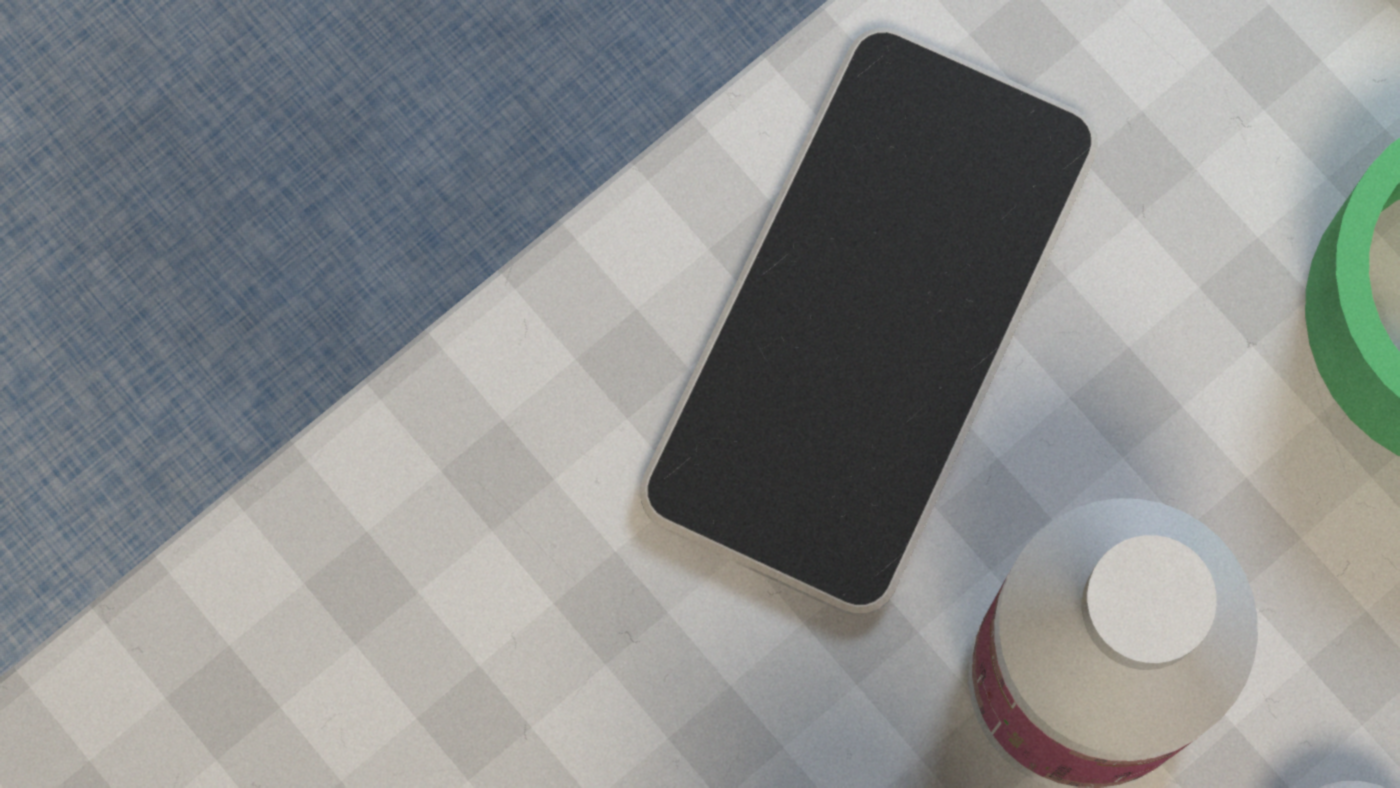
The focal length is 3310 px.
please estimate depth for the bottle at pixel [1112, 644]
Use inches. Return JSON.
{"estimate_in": 30.2}
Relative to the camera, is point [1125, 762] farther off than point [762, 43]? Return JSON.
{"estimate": false}
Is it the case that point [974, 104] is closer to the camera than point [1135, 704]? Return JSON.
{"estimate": false}
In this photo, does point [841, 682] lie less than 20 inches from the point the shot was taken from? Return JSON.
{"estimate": false}
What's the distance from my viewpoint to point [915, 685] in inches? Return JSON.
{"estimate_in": 35.9}
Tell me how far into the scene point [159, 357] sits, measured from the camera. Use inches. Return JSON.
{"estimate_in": 70.1}
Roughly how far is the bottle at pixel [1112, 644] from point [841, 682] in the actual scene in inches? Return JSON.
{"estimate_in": 6.2}
